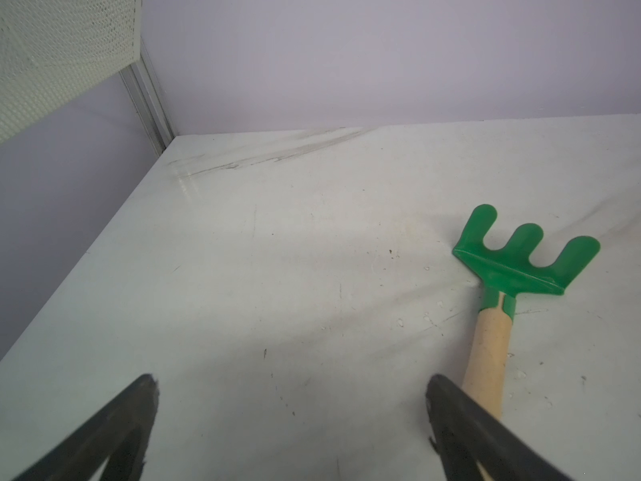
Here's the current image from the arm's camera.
> Which one is less deep in the scene, the point at (214, 29) or the point at (247, 292)?
the point at (247, 292)
> Give me the range from the camera to the point at (12, 465). Roughly is fine.
144 mm
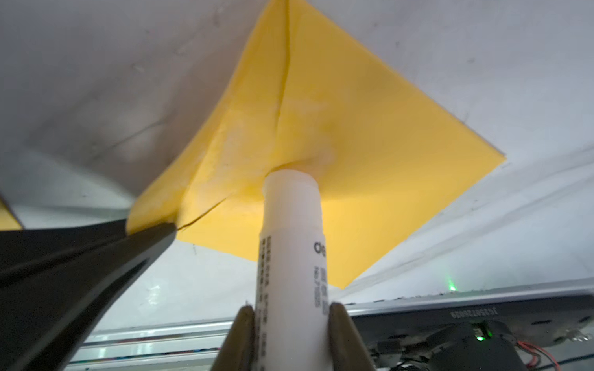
> Which one is less deep in the scene, the point at (520, 280) or the point at (457, 251)?
the point at (457, 251)
> Give me the range from the camera to the point at (328, 362). Roughly is fine.
76 mm
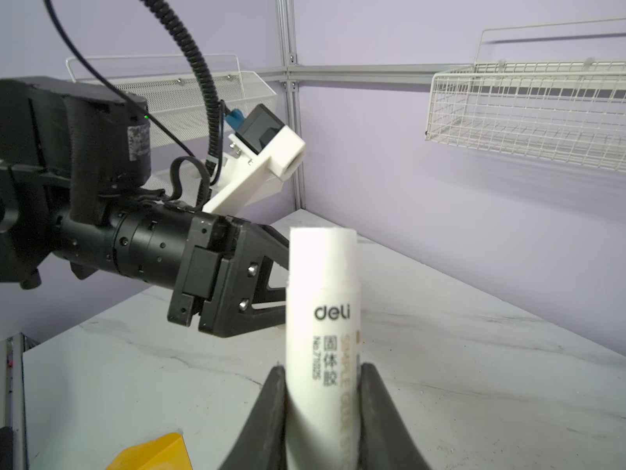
> Which one is less deep in the scene, the point at (499, 422) or the point at (80, 350)?
the point at (499, 422)
> Give me the range from the camera to the point at (464, 407). Roughly is fine.
380 mm
